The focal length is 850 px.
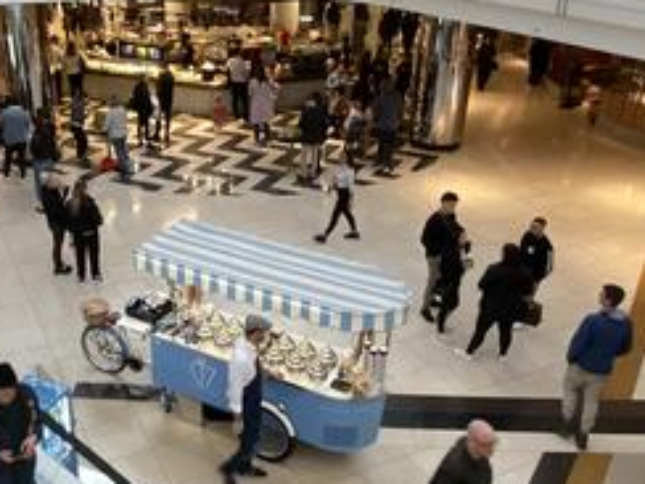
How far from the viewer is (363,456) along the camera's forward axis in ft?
24.2

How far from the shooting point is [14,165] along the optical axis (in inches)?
538

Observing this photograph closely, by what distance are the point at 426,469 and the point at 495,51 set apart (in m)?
15.4

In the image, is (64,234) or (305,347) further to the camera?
(64,234)

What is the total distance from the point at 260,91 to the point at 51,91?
4.17m

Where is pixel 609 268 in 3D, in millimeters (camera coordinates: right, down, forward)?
(3616, 344, 11022)

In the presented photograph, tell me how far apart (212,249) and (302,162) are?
635cm

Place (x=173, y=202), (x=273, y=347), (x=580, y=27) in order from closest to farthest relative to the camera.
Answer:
(x=273, y=347)
(x=580, y=27)
(x=173, y=202)

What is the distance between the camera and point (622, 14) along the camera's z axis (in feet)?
31.5

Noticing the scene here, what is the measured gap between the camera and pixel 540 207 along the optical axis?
1275cm

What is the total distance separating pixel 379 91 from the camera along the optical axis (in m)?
13.9

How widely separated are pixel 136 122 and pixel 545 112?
26.7 feet

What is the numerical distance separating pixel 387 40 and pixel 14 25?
746 centimetres

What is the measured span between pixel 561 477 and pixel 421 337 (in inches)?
95.3

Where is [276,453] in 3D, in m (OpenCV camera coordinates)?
(-0.41, 1.81, 7.20)

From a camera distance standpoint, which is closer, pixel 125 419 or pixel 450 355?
pixel 125 419

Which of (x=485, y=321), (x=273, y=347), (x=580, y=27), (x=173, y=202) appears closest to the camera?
(x=273, y=347)

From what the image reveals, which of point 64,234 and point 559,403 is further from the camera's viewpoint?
point 64,234

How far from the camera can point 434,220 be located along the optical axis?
907cm

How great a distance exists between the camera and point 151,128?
1537 centimetres

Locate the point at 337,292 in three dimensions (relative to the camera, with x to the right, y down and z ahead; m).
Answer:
(0.11, 0.41, 6.89)

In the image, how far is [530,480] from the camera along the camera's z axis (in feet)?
23.8

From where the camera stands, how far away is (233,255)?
7.49 m
